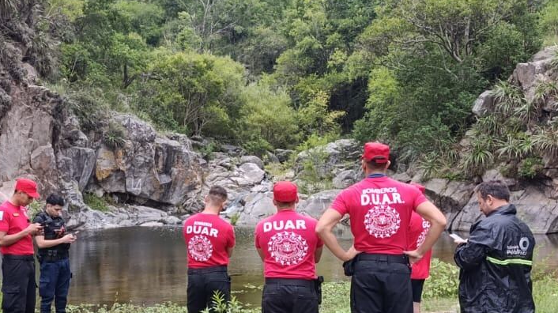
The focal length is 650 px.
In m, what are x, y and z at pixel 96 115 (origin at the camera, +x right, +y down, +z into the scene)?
(-10.26, -2.28, 36.07)

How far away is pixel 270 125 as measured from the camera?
49052 mm

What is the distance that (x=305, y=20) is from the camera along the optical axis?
186 feet

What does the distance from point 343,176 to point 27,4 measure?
19680mm

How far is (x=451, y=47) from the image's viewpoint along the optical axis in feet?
118

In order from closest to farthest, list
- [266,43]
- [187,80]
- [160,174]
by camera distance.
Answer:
[160,174] → [187,80] → [266,43]

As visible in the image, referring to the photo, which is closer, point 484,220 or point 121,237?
point 484,220

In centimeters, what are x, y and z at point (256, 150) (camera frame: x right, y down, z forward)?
(-175, -36, 4751)

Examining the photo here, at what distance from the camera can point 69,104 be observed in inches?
1328

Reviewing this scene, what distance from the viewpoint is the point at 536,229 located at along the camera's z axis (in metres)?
28.3

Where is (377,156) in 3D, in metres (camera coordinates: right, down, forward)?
(0.75, 0.01, 5.29)

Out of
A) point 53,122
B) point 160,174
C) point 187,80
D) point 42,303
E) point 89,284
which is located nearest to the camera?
point 42,303

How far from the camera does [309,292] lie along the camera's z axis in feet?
17.1

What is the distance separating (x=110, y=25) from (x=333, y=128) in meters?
18.1

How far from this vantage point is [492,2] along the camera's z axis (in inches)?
1340

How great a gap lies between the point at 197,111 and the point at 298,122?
25.1 ft

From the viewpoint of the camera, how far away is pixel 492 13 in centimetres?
3495

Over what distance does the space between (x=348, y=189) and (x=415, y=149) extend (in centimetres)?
3180

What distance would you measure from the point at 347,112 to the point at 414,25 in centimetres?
1759

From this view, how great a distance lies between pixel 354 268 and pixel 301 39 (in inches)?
1955

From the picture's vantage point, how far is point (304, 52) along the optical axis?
53435 millimetres

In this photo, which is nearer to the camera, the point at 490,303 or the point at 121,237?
the point at 490,303
